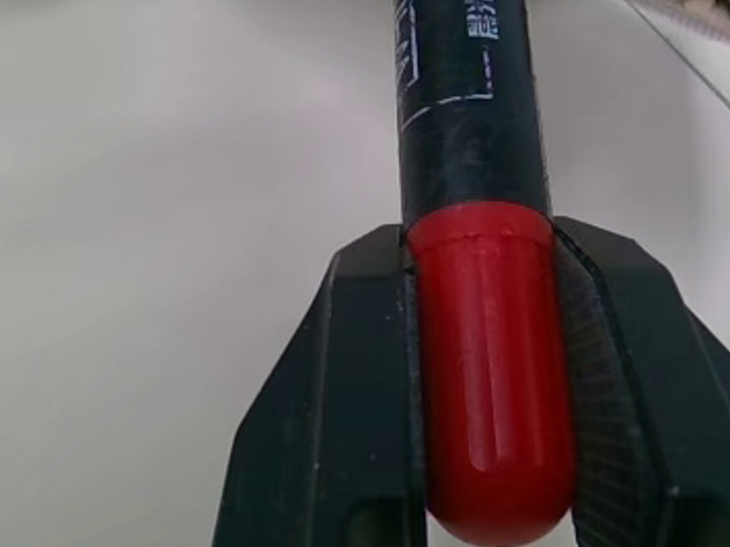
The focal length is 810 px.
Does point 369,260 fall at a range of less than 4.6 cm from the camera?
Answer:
No
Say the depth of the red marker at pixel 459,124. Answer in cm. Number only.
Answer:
9.1
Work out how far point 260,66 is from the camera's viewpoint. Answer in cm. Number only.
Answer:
18.8
